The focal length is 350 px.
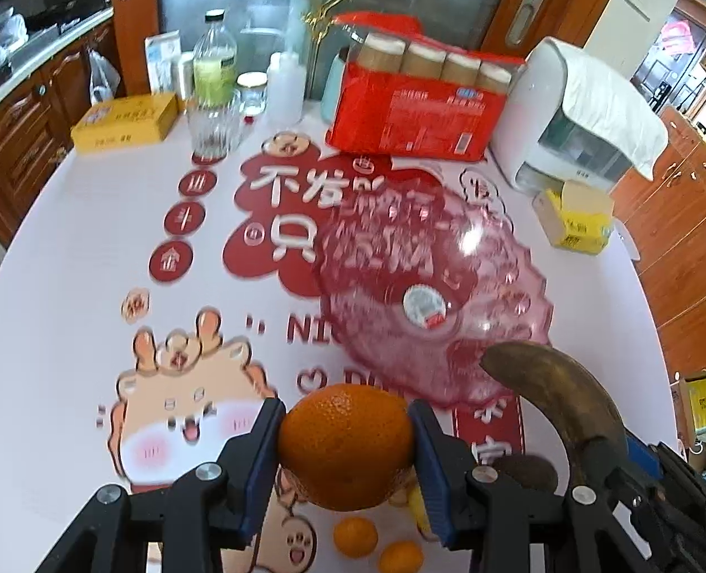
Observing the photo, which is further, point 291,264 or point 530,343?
point 291,264

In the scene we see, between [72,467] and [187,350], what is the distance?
0.607ft

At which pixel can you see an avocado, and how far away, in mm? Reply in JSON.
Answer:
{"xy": [526, 471], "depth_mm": 273}

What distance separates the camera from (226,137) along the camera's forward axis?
466 millimetres

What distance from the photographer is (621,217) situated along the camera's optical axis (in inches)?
65.91

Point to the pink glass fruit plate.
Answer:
(433, 301)

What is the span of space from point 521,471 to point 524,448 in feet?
0.218

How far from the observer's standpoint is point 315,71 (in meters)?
0.574

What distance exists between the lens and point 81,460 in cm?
22.9

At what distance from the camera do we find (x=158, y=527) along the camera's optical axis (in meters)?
0.057

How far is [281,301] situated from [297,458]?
0.285 meters

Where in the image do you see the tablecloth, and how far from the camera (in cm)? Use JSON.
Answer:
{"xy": [64, 289], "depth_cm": 31.5}

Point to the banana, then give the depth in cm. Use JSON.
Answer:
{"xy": [556, 390], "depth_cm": 14.0}

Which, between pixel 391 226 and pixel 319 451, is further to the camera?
pixel 391 226

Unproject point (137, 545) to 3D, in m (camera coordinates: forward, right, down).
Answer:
(0.053, -0.052, 0.061)

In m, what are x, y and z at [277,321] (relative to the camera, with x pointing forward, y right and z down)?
(0.354, -0.079, 0.036)

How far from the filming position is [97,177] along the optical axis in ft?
1.360

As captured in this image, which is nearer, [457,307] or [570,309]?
[457,307]

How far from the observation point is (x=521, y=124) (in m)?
0.499

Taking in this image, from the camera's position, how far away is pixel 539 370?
0.487 feet

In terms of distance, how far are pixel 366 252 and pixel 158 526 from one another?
35.9 cm
